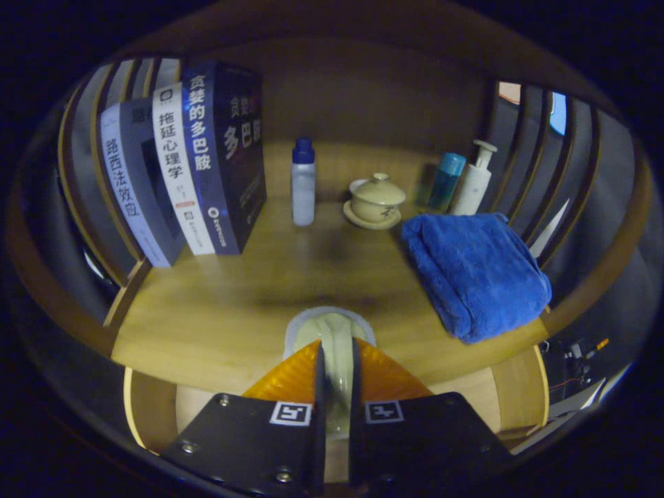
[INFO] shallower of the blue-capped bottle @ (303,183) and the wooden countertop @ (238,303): the wooden countertop
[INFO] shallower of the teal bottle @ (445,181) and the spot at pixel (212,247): the spot at pixel (212,247)
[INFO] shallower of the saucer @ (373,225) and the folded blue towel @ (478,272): the folded blue towel
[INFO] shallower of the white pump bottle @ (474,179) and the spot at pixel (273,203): the white pump bottle @ (474,179)
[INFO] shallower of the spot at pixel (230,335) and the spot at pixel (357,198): the spot at pixel (230,335)
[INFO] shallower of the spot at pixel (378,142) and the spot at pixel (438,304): the spot at pixel (438,304)
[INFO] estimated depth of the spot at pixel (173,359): 14.7 cm
